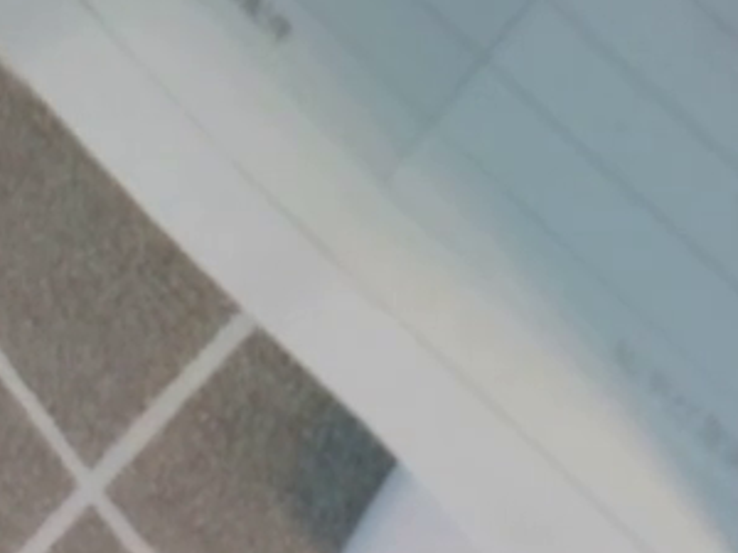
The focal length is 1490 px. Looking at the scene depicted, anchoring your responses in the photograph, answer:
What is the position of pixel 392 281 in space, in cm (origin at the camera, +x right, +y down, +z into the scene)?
(0.2, 0.0, 13.7)

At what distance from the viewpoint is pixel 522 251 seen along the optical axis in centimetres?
13.1

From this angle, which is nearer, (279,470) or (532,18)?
(532,18)

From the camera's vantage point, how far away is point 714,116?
120 millimetres

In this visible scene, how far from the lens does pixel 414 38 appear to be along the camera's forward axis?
13.0cm

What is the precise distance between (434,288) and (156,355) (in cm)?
5.3

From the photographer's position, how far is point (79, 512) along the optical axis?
190 millimetres

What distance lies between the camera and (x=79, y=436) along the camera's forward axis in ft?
0.615

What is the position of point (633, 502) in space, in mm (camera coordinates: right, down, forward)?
(23, 20, 133)

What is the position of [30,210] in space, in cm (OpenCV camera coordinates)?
(-4.1, -0.8, 18.1)

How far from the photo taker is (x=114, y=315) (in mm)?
179

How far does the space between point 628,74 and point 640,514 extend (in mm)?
39

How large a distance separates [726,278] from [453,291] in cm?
2.4

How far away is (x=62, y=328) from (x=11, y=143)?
2.4cm

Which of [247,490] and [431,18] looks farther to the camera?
[247,490]

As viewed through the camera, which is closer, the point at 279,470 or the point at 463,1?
the point at 463,1

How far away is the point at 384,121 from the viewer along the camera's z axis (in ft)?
0.437

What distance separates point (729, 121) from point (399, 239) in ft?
0.104

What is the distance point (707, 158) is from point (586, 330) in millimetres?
19

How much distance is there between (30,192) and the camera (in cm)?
18.1

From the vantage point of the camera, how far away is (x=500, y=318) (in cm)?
13.3
